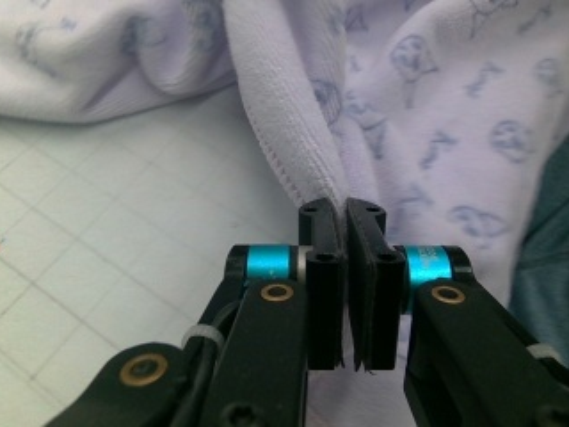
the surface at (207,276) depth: 135 mm
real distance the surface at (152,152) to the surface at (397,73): 108 mm
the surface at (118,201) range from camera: 149 mm
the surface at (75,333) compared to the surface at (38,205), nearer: the surface at (75,333)
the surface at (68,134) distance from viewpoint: 165 mm
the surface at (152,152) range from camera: 160 mm
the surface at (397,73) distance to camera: 162 mm
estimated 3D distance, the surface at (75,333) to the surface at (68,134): 85 mm
